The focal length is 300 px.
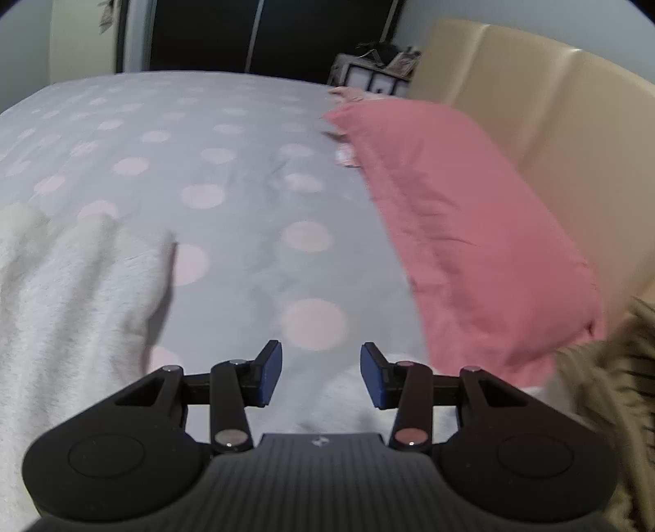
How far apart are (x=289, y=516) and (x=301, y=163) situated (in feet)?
1.907

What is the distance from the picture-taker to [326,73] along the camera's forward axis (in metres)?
1.799

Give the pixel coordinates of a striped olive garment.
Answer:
[605, 393]

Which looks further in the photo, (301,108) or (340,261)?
(301,108)

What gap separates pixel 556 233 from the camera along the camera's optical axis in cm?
36.4

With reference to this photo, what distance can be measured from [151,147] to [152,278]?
0.361 m

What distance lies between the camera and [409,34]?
4.672 feet

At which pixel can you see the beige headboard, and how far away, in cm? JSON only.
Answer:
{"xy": [552, 122], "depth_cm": 49.2}

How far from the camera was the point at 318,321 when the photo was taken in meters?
0.321

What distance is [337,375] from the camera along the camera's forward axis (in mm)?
282

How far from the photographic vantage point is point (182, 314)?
11.18 inches

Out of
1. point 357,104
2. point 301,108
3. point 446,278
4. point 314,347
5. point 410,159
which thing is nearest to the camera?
point 314,347

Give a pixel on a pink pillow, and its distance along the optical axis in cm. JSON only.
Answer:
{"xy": [470, 228], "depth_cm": 37.7}

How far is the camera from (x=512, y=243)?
353mm

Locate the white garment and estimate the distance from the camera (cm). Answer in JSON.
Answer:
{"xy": [82, 307], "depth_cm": 25.0}

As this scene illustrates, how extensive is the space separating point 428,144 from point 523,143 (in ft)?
1.119

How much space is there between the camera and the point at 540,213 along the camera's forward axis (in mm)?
389

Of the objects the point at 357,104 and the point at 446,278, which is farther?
the point at 357,104

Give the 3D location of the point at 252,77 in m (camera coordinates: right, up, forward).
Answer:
(-0.281, 0.806, 1.041)

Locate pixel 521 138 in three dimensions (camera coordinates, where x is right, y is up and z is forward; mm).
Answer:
(505, 349, 601)

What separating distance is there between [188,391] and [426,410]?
0.225 ft
